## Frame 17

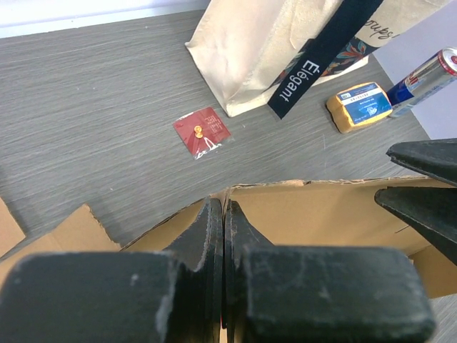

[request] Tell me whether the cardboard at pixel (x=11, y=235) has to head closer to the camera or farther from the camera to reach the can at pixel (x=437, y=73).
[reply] farther
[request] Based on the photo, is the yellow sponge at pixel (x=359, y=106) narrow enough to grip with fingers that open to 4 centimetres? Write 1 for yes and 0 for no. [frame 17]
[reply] 0
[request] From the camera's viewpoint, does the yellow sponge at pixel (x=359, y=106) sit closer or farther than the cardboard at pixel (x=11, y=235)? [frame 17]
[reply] farther
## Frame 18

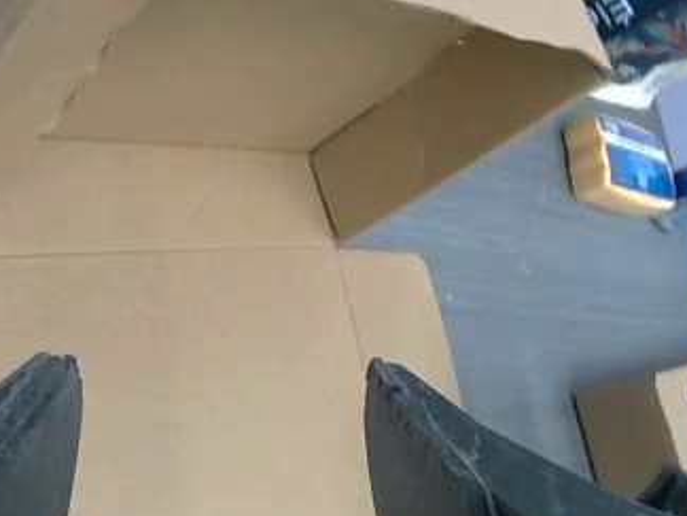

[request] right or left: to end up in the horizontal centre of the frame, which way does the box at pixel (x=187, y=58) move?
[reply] right
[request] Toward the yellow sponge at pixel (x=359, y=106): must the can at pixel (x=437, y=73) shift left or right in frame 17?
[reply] left
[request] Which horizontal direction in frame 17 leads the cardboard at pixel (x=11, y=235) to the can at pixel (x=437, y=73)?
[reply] right
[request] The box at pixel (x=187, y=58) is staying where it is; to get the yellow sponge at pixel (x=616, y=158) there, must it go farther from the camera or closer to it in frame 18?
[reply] closer
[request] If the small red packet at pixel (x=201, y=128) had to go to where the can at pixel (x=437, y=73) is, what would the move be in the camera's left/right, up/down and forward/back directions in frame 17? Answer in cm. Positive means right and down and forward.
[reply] 37.0, -9.2, 1.9
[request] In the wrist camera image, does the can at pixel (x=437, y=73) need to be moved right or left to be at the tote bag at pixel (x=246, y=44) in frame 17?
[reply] left
